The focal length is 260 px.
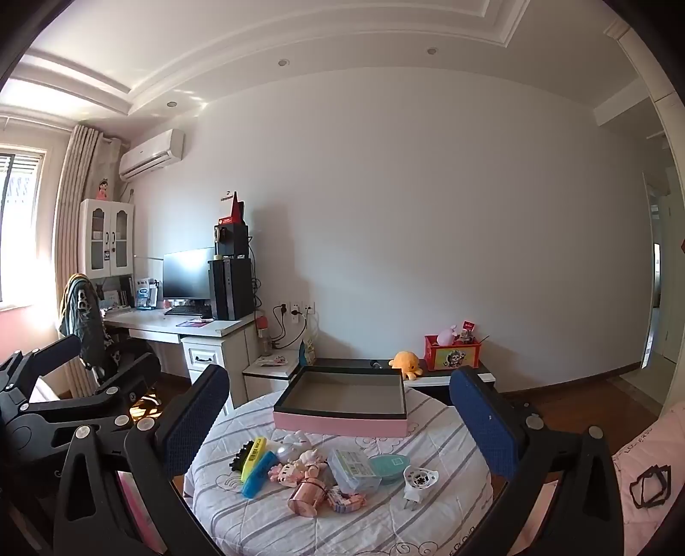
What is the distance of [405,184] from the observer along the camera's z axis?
5.171ft

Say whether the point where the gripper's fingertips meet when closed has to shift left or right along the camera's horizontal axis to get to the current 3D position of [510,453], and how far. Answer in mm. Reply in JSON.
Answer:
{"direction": "right", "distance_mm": 50}

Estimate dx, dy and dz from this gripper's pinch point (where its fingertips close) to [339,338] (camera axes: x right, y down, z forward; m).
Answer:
(0.011, 0.260, 1.606)

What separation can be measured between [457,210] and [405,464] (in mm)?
1590

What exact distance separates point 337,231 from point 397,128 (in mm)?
857

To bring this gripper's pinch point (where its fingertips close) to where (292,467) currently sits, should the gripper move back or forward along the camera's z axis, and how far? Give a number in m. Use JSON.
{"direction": "forward", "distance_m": 0.239}

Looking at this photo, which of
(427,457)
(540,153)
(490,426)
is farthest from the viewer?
(540,153)

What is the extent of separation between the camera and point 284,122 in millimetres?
1640

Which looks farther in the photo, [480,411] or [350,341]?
[350,341]

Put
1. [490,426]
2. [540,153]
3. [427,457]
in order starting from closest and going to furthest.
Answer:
[490,426]
[427,457]
[540,153]

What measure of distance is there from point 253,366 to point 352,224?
108.2 cm

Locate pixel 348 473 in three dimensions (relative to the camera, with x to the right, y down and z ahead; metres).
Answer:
(0.015, 0.258, 0.315)

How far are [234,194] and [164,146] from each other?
1044 millimetres

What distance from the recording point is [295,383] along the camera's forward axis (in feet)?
2.148

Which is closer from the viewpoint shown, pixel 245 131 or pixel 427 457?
pixel 427 457

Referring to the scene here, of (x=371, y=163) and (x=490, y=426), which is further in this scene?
(x=371, y=163)

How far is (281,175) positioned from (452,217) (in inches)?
46.87

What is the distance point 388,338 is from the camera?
5.538 feet

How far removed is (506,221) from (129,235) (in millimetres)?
3189

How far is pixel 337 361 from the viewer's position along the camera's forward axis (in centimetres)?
170.3

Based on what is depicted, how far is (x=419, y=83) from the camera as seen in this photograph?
1.450 m

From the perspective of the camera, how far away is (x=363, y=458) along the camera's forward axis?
0.365 metres

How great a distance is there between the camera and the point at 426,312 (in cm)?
163.4

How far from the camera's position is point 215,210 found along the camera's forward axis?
5.850 ft

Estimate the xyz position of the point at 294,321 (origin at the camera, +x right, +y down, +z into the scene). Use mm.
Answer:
(-291, 191, 1747)

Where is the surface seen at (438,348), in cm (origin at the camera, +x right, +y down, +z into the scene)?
(58.3, 32.1, 143.8)

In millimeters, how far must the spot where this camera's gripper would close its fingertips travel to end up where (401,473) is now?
351
